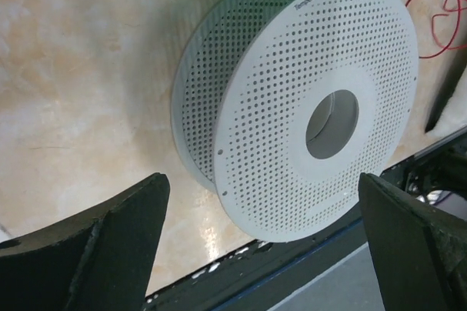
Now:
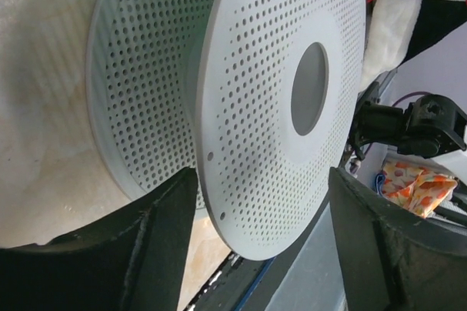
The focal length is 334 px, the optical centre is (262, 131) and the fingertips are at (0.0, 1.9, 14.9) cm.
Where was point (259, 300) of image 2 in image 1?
[280, 287]
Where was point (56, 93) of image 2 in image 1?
[154, 91]
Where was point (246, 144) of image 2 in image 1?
[252, 151]
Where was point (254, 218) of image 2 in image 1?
[254, 205]
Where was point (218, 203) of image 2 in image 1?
[222, 184]
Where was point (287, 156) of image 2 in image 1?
[295, 170]
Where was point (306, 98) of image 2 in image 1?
[336, 131]
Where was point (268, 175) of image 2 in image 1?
[272, 179]
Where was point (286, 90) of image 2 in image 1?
[300, 122]
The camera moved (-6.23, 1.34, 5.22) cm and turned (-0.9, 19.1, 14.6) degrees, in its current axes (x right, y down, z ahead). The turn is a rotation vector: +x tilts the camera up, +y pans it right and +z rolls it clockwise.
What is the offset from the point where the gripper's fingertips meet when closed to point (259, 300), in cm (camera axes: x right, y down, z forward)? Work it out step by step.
Match in image 1: (280, 287)
Lens distortion: small
Without the rotation = (280, 287) rotated by (0.9, -19.1, -14.6) degrees = (207, 288)
Parallax in x = 207 − 259 = -52 px
Pixels from centre = 207 − 262 = -55 px
Depth = (focal length × move right − pixels from centre × move ahead) ÷ parallax = (334 × (-6.23) − (-55) × 5.22) ÷ (-52) = (-2080.82 − (-287.1)) ÷ (-52) = -1793.72 ÷ (-52) = 34.5 cm
Right of the camera = (x − centre x) × depth ÷ focal length = (259 − 262) × 34.5 ÷ 334 = -0.3 cm
Down from the camera = (y − centre y) × depth ÷ focal length = (300 − 131) × 34.5 ÷ 334 = 17.5 cm
Offset = (right, down, depth) − fingertips = (-0.3, 17.5, 34.5) − (0.0, 1.9, 14.9) = (-0.3, 15.6, 19.6) cm
Would the fingertips close on that exact spot? no
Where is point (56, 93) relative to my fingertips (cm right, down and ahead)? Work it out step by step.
Match in image 1: (154, 91)
Lens distortion: small
Without the rotation = (154, 91) rotated by (0.9, -19.1, -14.6) degrees = (2, 128)
Parallax in x = 2 − 56 = -54 px
Pixels from centre = 2 − 262 = -260 px
Depth = (focal length × move right − pixels from centre × move ahead) ÷ parallax = (334 × (-6.23) − (-260) × 5.22) ÷ (-54) = (-2080.82 − (-1357.2)) ÷ (-54) = -723.62 ÷ (-54) = 13.4 cm
Right of the camera = (x − centre x) × depth ÷ focal length = (56 − 262) × 13.4 ÷ 334 = -8.3 cm
Down from the camera = (y − centre y) × depth ÷ focal length = (93 − 131) × 13.4 ÷ 334 = -1.5 cm
Offset = (right, down, depth) − fingertips = (-8.3, -1.5, 13.4) − (0.0, 1.9, 14.9) = (-8.3, -3.4, -1.5) cm
Would the fingertips close on that exact spot? no
